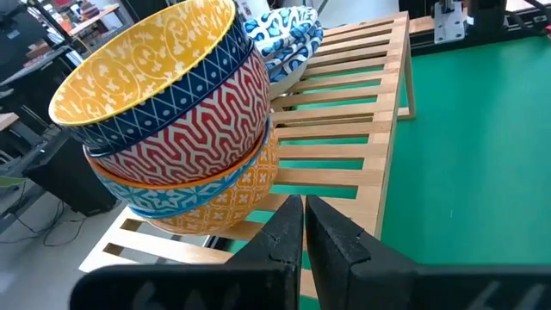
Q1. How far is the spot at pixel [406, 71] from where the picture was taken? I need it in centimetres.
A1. 40.5 centimetres.

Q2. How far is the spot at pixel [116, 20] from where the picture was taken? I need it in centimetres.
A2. 424.4 centimetres.

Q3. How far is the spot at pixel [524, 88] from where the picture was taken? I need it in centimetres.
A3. 41.0 centimetres.

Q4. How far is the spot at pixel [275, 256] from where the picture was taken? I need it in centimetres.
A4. 6.1 centimetres.

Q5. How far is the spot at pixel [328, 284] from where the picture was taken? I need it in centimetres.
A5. 7.3 centimetres.

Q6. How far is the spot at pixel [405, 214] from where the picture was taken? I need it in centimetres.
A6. 34.7 centimetres.

